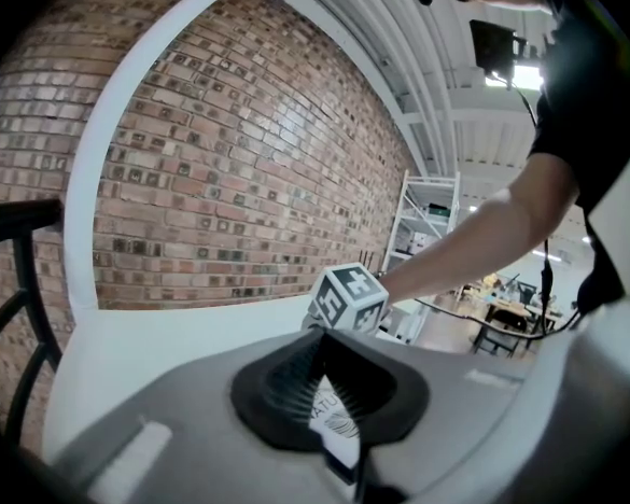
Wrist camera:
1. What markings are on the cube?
The cube has blocky black-and-white marker patterns on its faces.
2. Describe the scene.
A wide-angle view shows a gripper in front of a white surface, with a patterned cube just beyond it. A person in a dark top reaches in from the right. Behind are a brick wall, white shelving and a bright room with tables.
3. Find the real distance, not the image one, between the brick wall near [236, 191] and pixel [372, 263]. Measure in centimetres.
around 144.5 cm
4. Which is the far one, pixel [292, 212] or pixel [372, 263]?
pixel [372, 263]
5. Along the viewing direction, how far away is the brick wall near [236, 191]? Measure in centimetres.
around 60.5 cm
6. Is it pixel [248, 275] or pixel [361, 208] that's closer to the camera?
pixel [248, 275]
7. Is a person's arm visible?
Yes, on the right side.
